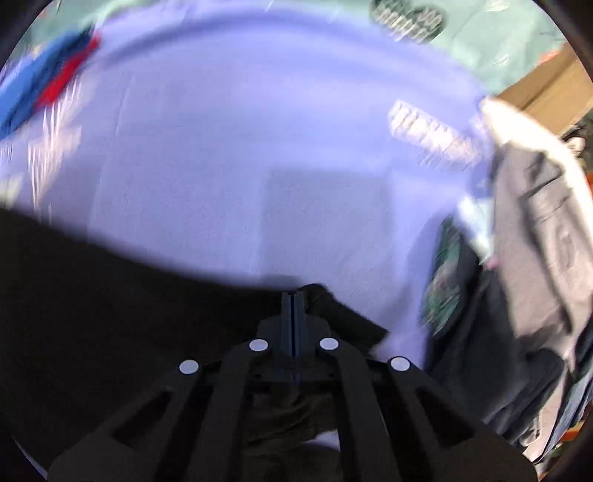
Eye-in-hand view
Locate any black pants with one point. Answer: x=111, y=308
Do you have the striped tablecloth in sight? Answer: No
